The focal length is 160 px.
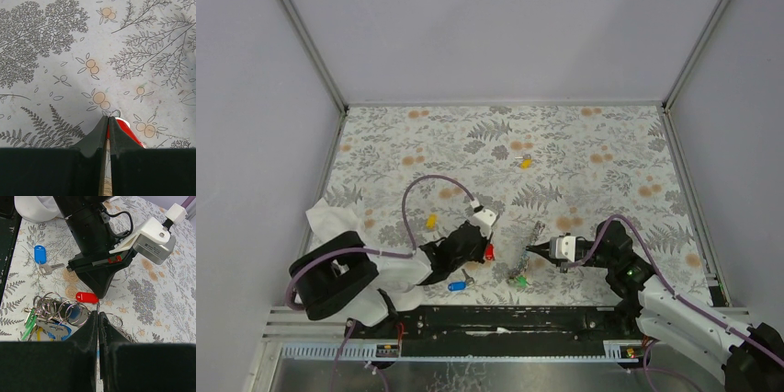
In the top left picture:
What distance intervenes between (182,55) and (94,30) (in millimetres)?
98

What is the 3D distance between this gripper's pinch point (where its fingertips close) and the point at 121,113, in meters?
0.018

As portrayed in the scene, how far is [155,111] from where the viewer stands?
0.156m

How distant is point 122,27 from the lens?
0.169 m

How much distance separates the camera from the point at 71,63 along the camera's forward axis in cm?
16.6

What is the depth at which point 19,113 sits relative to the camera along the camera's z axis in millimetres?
162

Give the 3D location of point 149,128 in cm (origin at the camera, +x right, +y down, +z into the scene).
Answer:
(5.2, 3.1, 15.4)

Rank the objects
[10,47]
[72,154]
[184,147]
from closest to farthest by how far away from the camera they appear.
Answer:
1. [72,154]
2. [184,147]
3. [10,47]

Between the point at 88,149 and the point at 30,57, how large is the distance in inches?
5.17

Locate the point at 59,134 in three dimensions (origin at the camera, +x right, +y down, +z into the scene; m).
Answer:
(-0.037, 0.036, 0.158)

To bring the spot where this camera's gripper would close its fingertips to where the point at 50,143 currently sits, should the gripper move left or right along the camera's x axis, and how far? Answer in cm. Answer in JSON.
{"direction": "left", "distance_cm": 5.5}

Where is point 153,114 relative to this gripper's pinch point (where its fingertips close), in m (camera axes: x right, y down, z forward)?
(0.047, -0.004, 0.007)

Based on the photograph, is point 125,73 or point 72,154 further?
point 125,73

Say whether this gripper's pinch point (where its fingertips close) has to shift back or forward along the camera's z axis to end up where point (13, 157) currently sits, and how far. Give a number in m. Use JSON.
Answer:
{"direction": "back", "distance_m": 0.114}

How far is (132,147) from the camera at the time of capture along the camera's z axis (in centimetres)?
7.8

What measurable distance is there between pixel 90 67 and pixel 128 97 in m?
0.050

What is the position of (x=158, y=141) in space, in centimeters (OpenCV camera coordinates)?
(6.0, 4.3, 15.3)

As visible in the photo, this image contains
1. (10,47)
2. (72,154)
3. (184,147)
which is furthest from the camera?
(10,47)

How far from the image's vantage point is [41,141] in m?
0.158

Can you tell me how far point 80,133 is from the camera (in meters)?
0.157

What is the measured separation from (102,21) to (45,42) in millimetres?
64

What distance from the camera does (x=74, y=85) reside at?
6.42 inches

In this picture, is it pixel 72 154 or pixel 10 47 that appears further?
pixel 10 47

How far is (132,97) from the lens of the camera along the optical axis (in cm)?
15.9

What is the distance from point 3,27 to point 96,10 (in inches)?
3.89

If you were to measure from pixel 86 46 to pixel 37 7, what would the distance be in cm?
6.9

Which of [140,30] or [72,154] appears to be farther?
[140,30]
